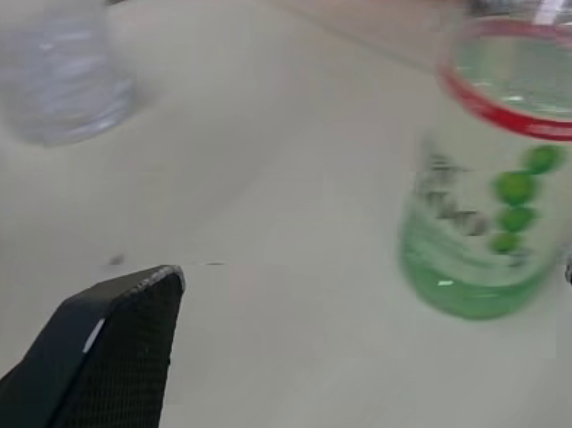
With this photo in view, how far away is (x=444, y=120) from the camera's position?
7.16 inches

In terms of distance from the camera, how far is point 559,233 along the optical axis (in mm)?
206

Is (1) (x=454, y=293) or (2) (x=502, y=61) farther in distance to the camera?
(1) (x=454, y=293)

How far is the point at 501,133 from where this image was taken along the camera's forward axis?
16.8 centimetres

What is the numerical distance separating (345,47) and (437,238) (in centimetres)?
22.0

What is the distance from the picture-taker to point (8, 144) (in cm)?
30.7

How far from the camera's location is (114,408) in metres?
0.071

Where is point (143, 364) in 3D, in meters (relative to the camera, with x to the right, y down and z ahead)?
(-0.020, 0.021, 0.081)

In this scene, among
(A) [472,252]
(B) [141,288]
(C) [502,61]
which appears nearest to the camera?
(B) [141,288]

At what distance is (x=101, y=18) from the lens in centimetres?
29.6

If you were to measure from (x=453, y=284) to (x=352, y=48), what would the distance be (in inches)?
8.67

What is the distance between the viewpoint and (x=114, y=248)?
0.842ft

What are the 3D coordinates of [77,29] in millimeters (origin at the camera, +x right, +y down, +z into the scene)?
(-100, -89, 284)

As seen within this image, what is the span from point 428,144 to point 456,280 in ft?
0.183

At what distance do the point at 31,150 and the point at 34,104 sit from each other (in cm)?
2.8

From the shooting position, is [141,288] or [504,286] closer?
[141,288]

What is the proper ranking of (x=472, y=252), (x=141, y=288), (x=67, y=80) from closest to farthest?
(x=141, y=288), (x=472, y=252), (x=67, y=80)

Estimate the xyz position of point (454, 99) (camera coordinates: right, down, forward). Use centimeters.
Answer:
(5.2, -3.5, 17.4)

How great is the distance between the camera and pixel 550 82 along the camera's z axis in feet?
0.506

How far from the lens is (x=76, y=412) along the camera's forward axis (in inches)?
2.43

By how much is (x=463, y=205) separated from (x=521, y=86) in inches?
1.85

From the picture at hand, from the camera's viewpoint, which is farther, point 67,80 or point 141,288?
point 67,80
